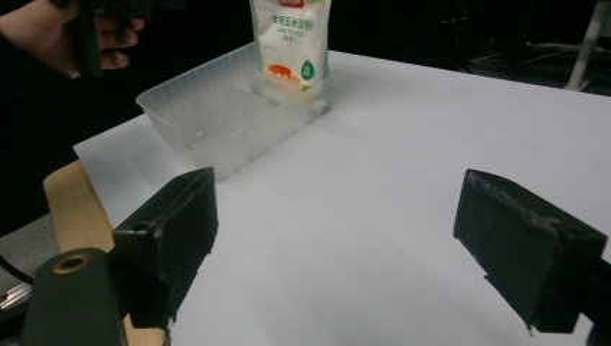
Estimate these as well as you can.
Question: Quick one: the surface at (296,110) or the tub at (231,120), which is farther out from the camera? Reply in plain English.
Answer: In terms of distance to the camera, between the tub at (231,120) and the surface at (296,110) the larger belongs to the tub at (231,120).

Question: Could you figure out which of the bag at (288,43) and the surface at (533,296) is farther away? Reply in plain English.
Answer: Between the bag at (288,43) and the surface at (533,296), the one lying at greater depth is the bag at (288,43).

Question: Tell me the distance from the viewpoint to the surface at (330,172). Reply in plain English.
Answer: The distance from the camera to the surface at (330,172) is 35.4 cm.

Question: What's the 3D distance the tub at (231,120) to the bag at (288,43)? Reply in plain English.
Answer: The straight-line distance between the tub at (231,120) and the bag at (288,43) is 14.0 cm.

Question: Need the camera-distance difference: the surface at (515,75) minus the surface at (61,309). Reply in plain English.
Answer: Behind the surface at (61,309), at a greater camera distance, sits the surface at (515,75), by 159.1 cm.

